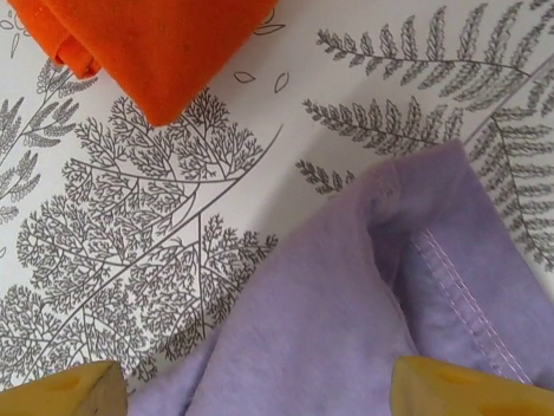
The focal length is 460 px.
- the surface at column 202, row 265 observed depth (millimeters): 153
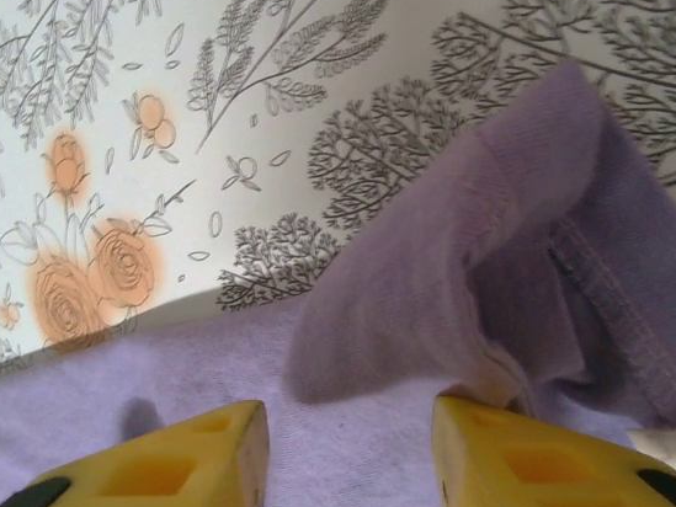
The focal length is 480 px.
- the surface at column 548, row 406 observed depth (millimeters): 95
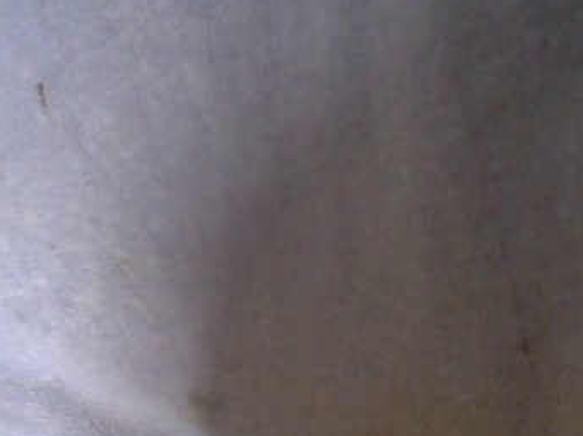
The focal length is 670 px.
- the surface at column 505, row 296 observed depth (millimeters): 63
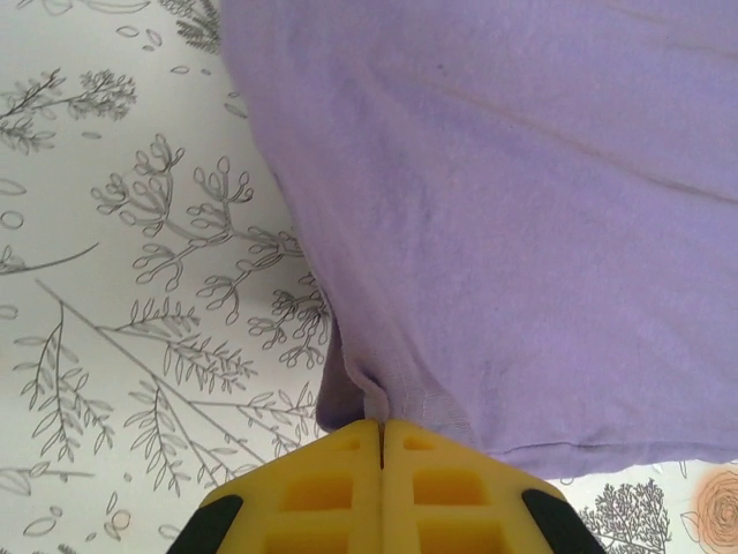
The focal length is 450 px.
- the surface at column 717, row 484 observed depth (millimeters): 211
